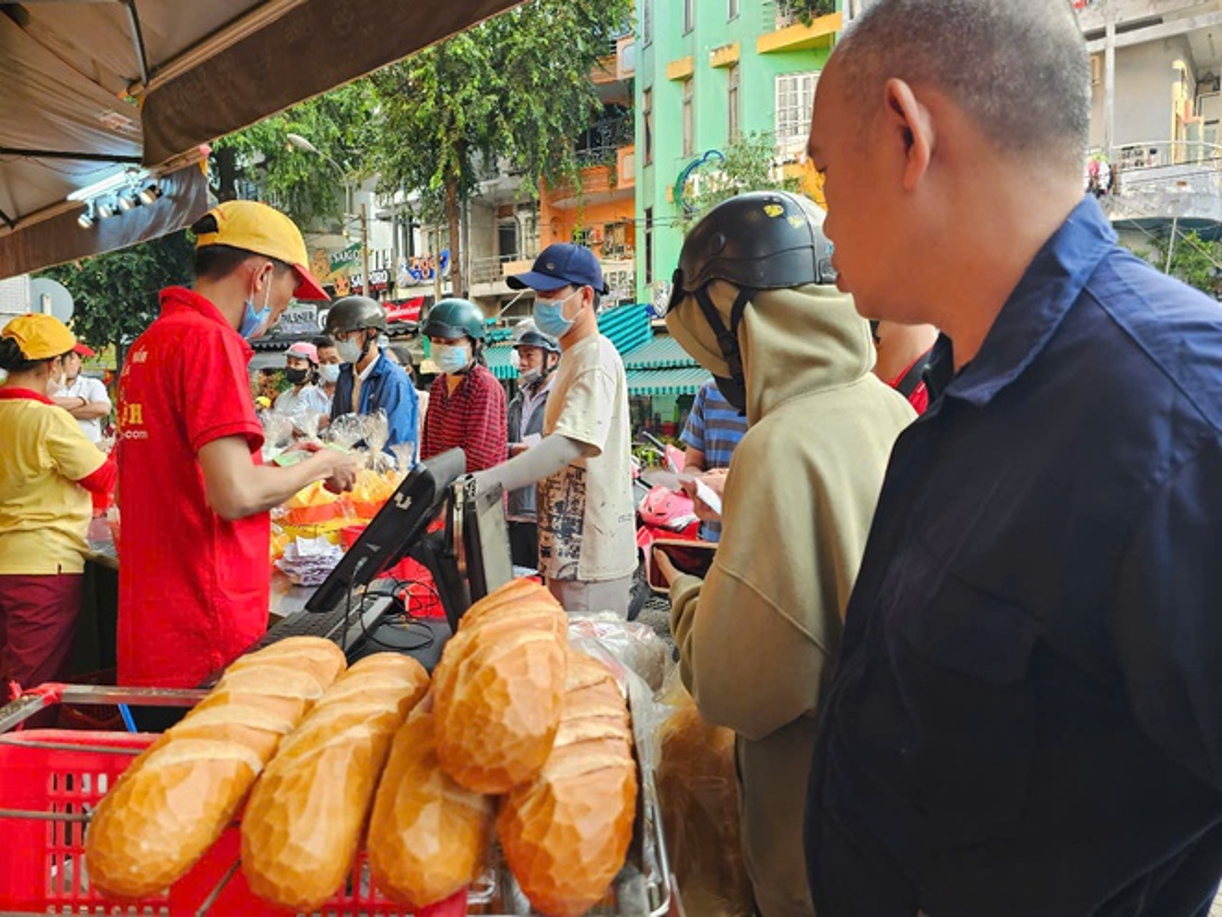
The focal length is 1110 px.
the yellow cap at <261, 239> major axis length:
0.24 m.
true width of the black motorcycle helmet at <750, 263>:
0.24 m.
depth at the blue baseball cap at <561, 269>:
2.53 m.
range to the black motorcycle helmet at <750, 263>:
1.31 m.
